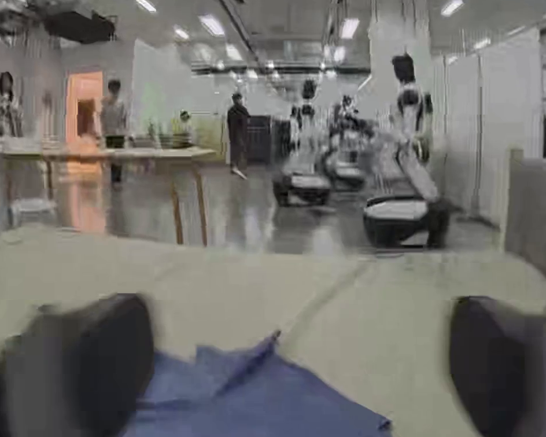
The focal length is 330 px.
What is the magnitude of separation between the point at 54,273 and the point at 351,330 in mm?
846

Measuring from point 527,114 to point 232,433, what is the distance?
2.89 m

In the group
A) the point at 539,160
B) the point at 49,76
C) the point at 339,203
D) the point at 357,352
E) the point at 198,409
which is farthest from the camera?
the point at 49,76

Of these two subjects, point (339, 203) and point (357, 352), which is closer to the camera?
point (357, 352)

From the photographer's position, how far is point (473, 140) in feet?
9.91

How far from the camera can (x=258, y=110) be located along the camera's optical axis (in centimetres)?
780.0

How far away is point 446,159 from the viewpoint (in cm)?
373.7

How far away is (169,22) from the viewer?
740.2 cm

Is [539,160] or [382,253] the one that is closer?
[539,160]

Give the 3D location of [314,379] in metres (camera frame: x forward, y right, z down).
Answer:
(0.511, 0.063, 0.272)

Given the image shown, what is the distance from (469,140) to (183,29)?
7505 millimetres

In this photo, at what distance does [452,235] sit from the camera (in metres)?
2.65

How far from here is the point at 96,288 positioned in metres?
0.82

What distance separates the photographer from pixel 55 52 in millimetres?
6201

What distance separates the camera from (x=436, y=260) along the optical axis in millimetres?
1025

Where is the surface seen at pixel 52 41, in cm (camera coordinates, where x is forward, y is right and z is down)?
(607.8, -554.1, -393.3)

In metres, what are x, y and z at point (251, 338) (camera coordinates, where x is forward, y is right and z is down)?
(0.660, -0.047, 0.250)

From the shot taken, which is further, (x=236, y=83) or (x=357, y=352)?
(x=236, y=83)

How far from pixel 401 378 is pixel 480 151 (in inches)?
125.63

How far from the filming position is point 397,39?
5118mm

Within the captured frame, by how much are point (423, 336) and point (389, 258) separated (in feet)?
1.57

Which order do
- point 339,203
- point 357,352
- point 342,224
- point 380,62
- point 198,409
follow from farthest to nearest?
1. point 380,62
2. point 339,203
3. point 342,224
4. point 357,352
5. point 198,409

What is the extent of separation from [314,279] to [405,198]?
1.91m
